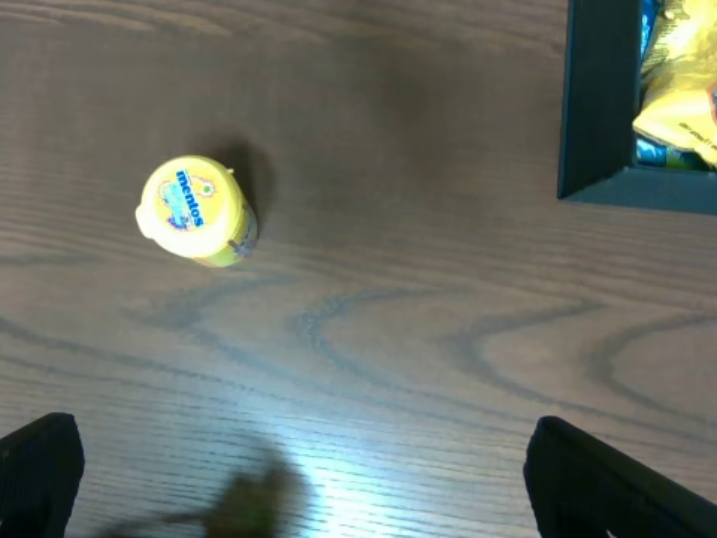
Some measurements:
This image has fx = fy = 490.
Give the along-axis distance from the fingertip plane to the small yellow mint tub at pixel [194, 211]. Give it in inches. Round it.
7 in
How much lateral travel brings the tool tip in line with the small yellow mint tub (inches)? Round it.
left 2 in
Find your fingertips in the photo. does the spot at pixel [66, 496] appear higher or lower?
lower
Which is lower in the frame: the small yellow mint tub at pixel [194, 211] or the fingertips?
the fingertips
